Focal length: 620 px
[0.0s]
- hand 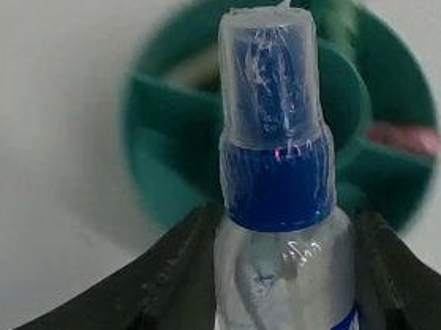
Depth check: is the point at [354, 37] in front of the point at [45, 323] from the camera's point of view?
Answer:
no
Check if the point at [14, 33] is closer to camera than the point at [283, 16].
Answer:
no
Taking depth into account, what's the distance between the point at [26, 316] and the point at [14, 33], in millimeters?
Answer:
166
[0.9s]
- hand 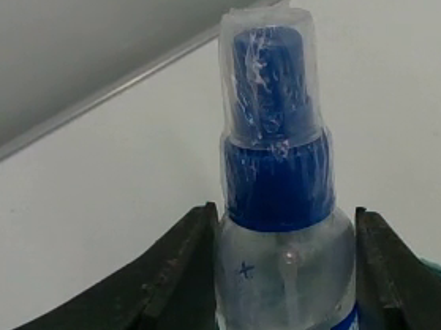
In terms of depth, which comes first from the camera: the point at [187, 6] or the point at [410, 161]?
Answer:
point at [410, 161]
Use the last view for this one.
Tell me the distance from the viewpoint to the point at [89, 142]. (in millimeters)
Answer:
447
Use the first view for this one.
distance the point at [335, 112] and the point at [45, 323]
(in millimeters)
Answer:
214
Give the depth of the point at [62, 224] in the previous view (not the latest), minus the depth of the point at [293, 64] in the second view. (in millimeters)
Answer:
238
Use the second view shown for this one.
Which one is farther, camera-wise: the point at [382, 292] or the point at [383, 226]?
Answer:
point at [383, 226]
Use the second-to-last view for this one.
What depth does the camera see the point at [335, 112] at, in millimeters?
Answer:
284
